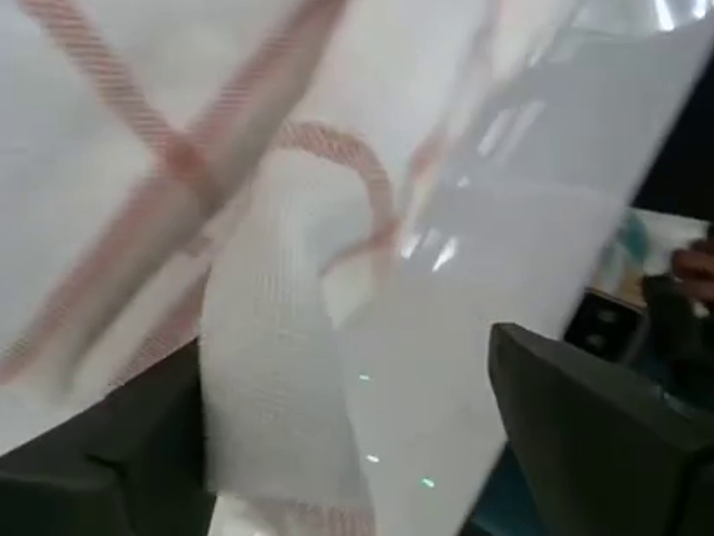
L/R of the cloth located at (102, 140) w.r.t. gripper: left
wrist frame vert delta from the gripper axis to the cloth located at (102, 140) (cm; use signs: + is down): -3.9
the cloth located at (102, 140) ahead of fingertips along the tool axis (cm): 1.9
